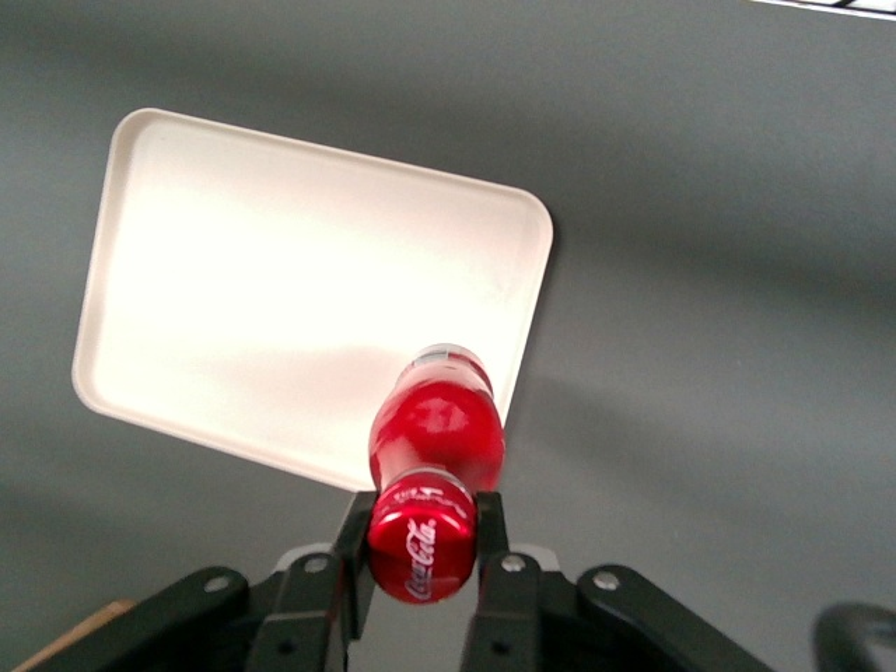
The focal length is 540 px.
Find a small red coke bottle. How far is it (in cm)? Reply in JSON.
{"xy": [437, 434], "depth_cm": 17.8}
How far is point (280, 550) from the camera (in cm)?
47.2
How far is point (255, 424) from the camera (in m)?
0.465
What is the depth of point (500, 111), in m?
0.420
